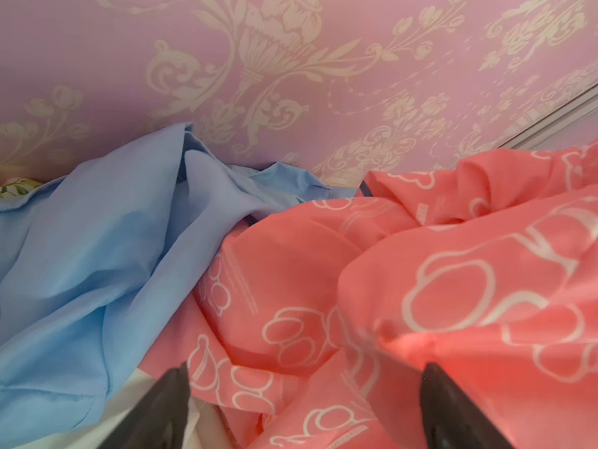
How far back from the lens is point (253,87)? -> About 0.333 m.
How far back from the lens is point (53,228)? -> About 0.232 m.
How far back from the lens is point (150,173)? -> About 0.261 m.
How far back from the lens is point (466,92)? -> About 0.470 m.
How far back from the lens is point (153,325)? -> About 0.211 m.
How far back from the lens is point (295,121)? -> About 0.401 m.
